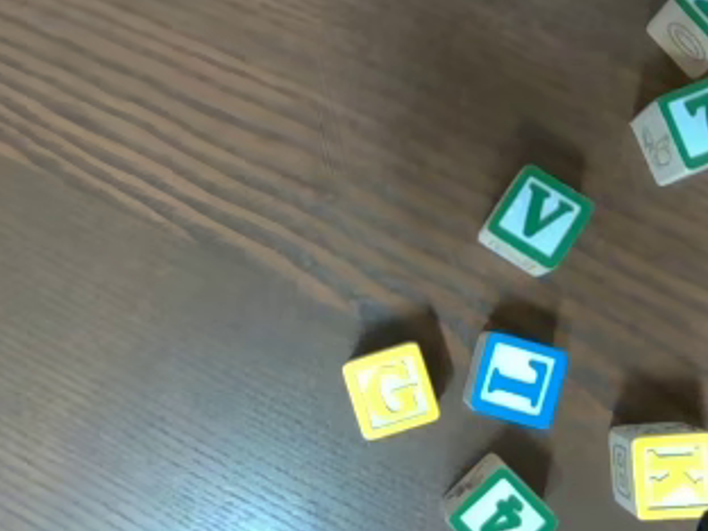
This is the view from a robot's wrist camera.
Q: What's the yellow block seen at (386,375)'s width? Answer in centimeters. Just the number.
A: 3
